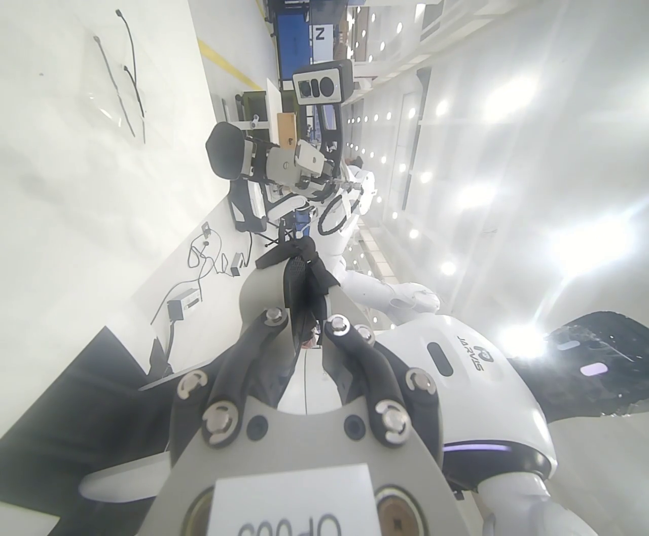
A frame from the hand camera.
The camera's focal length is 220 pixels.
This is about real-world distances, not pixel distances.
Q1. What's the spatial distance between point (511, 337) and point (524, 378)?
A1. 489 cm

Q2. For this image, determine the depth of point (544, 297).
A2. 363 cm

Q3. What's the z-distance of point (424, 81) from the camera?
A3. 524 cm

Q4. Judging from the image, how far is point (544, 297) from point (407, 259)?
A4. 274 cm

Q5. Report the point-to-point distance between point (424, 81) and point (517, 159).
A5. 300 cm

Q6. From where the camera sits, does point (517, 159) lie nearer than point (407, 259)? (yes/no)
A6. yes

Q7. Okay, point (524, 378) versus point (498, 192): which one's closer to the camera?
A7. point (524, 378)

